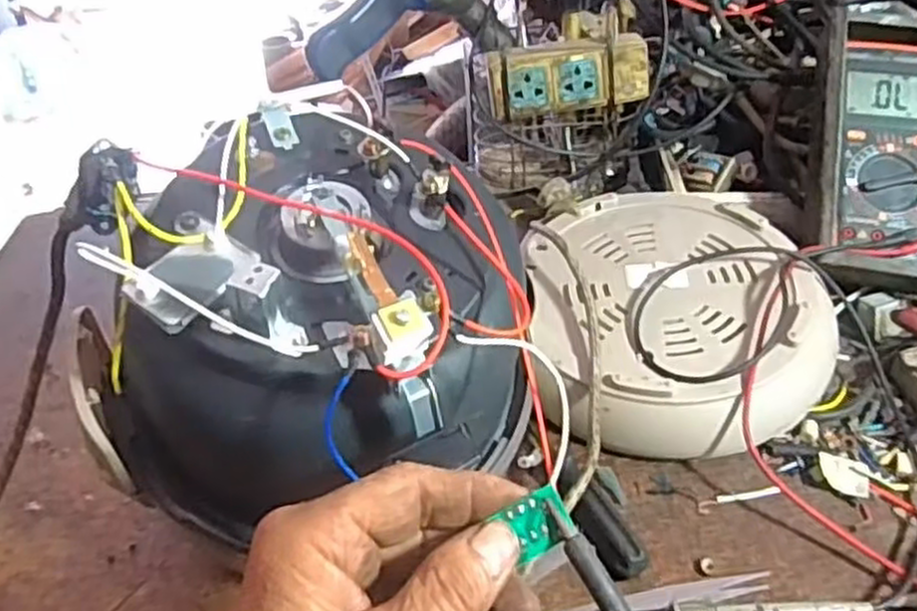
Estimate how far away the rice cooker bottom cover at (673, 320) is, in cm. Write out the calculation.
Edge pixels: (531, 326), (839, 326)
Physical span ≈ 21.2 cm
Apparent span = 839 − 531 = 308 px
Focal length ≈ 770 px
Distance = focal length × physical span ÷ apparent span = 770 × 21.2 ÷ 308 = 53.0 cm
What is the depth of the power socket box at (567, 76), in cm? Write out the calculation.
Edge pixels: (487, 90), (651, 65)
Physical span ≈ 13.9 cm
Apparent span = √((651 − 487)² + (90 − 65)²) = 166 px
Distance = focal length × physical span ÷ apparent span = 770 × 13.9 ÷ 166 = 64.5 cm
